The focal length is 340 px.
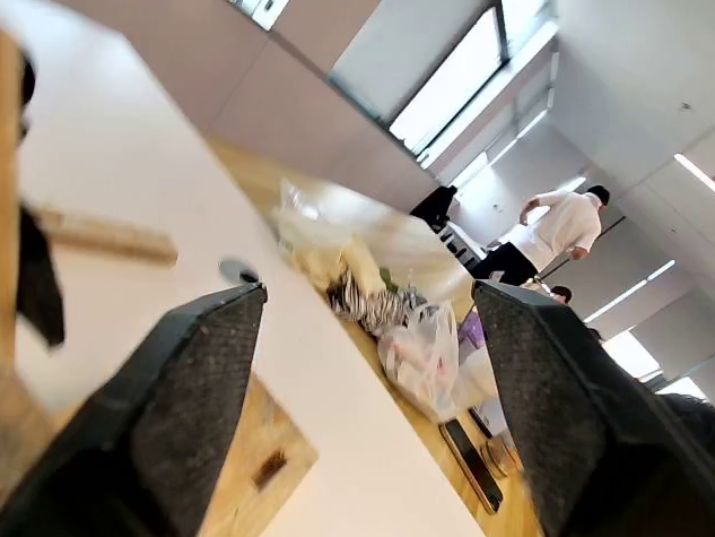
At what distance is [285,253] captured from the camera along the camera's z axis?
57.6cm

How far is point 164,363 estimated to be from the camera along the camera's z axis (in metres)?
0.060

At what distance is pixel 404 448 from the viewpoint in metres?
0.461

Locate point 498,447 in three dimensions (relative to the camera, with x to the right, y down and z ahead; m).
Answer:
(0.267, 0.338, 0.634)

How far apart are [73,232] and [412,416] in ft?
1.609

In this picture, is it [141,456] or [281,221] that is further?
[281,221]

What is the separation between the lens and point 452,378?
59.6 cm

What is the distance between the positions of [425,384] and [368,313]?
15.9 centimetres

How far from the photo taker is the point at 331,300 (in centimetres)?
59.3

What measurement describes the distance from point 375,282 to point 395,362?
0.157m

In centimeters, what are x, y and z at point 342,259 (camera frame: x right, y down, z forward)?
(-2.5, -1.6, 60.0)

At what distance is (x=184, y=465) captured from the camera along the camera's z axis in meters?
0.064

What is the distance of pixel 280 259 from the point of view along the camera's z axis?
1.864ft

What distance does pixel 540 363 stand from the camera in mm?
64

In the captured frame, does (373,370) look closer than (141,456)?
No

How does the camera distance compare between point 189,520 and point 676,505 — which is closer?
point 676,505

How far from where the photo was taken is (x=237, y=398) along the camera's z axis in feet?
0.279

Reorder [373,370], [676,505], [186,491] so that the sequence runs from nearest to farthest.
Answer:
[676,505], [186,491], [373,370]

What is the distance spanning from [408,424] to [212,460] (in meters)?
0.487

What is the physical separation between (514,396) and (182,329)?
71 mm

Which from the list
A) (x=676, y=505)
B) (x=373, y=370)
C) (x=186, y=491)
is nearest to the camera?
(x=676, y=505)

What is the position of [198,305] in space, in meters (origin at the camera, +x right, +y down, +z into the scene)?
(-0.035, 0.008, 0.075)

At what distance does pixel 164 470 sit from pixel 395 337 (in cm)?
54.7
